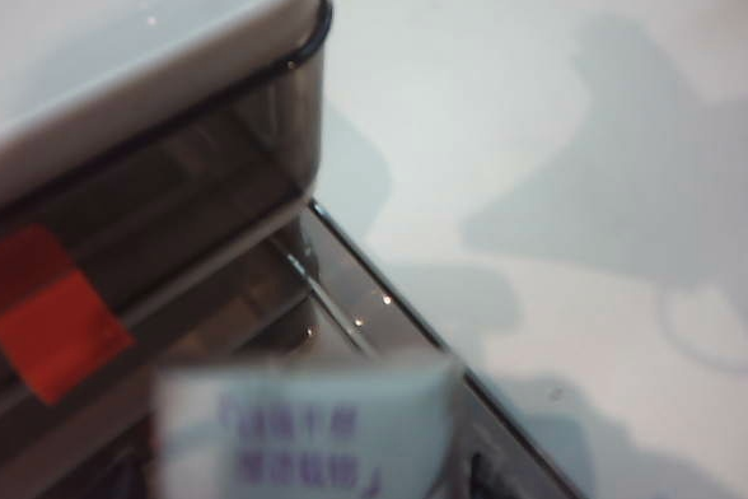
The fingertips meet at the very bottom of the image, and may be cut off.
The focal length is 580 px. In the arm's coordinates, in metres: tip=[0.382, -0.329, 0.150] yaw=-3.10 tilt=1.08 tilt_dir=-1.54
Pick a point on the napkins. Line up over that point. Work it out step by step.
Napkins: pixel (314, 460)
Spot straight below the gripper: (305, 476)
Error right in the picture ≈ 0.001 m
Error up in the picture ≈ 0.002 m
Picture right, in the arm's axes = (cos(yaw), sin(yaw)) = (cos(-3.10), sin(-3.10)) = (-0.999, -0.042)
Picture up, in the arm's axes = (-sin(yaw), cos(yaw)) = (0.042, -0.999)
Move = error right * picture right + error up * picture up = 0.001 * (-0.999, -0.042) + 0.002 * (0.042, -0.999) = (-0.001, -0.002) m
Goal = tip + move = (0.382, -0.329) + (-0.001, -0.002) = (0.381, -0.331) m
Distance to move = sqrt((-0.001)^2 + (-0.002)^2) = 0.002 m
Lined up already (within 0.02 m)? 0.002 < 0.02, so yes
